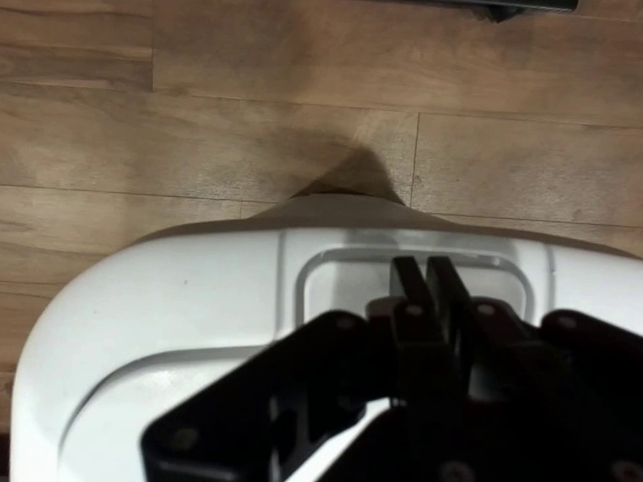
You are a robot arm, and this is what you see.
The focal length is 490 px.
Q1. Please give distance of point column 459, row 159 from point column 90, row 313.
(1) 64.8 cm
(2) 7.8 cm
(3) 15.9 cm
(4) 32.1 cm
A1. (1)

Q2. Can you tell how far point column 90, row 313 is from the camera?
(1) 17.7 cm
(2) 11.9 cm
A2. (1)

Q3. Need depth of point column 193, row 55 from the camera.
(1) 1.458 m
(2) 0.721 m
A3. (2)

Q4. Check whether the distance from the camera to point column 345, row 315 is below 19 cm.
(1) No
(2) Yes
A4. (2)

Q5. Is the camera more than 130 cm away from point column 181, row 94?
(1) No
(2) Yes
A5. (1)

